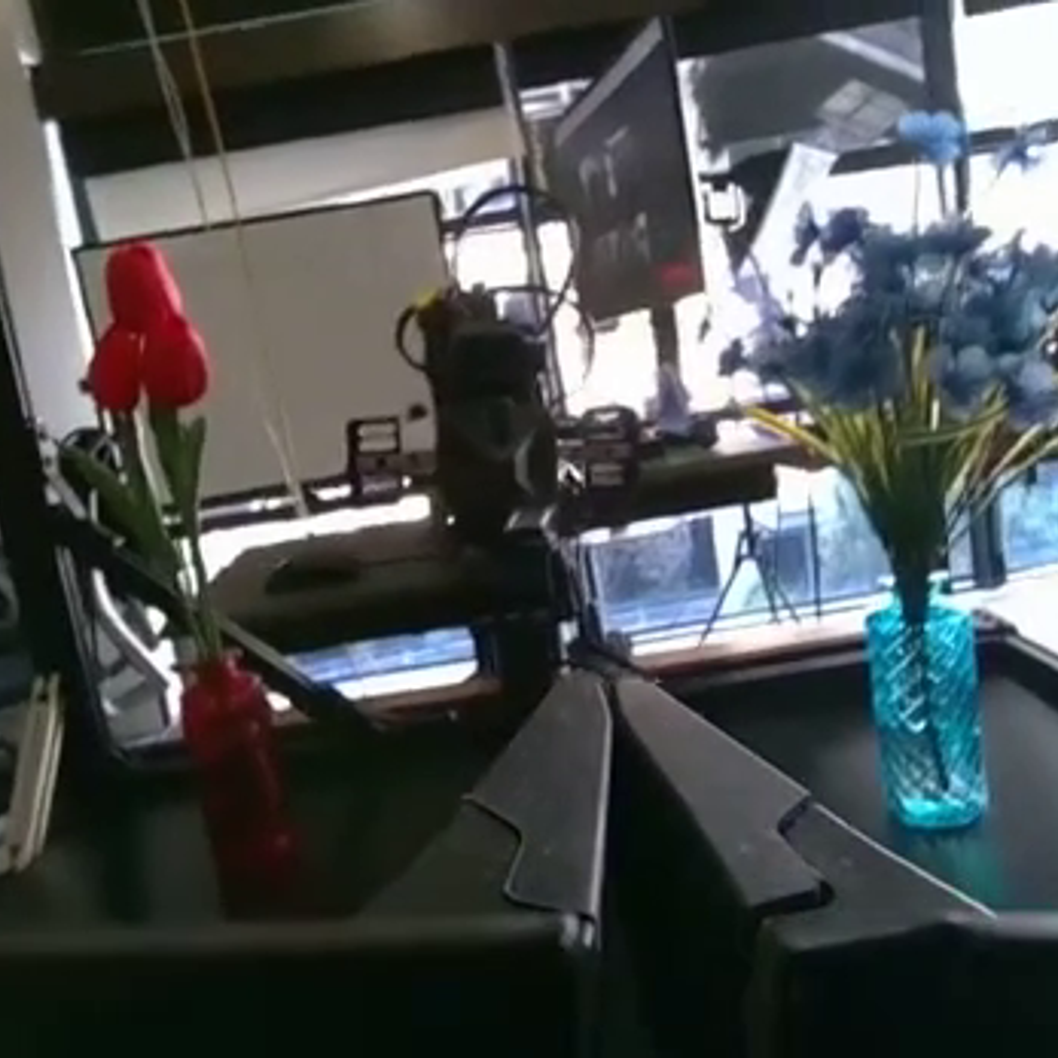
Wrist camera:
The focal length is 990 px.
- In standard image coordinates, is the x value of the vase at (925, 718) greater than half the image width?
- Yes
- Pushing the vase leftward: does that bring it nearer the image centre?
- Yes
